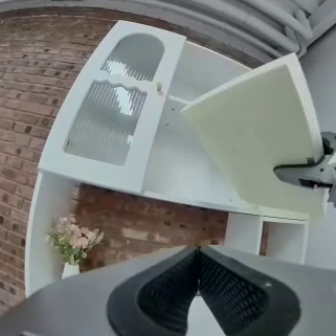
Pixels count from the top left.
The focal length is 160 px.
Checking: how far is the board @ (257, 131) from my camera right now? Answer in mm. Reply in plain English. The board @ (257, 131) sits 224 mm from the camera.
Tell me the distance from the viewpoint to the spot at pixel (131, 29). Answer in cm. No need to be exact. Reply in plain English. The spot at pixel (131, 29) lies at roughly 53 cm from the camera.
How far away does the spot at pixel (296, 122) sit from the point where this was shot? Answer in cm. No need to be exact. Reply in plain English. In camera coordinates, the spot at pixel (296, 122) has a depth of 16 cm.
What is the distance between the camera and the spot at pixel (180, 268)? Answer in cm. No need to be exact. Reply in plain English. Seen from the camera, the spot at pixel (180, 268) lies at a depth of 8 cm.
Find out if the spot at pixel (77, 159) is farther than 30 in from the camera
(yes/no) No.
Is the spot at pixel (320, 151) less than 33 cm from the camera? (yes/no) Yes.
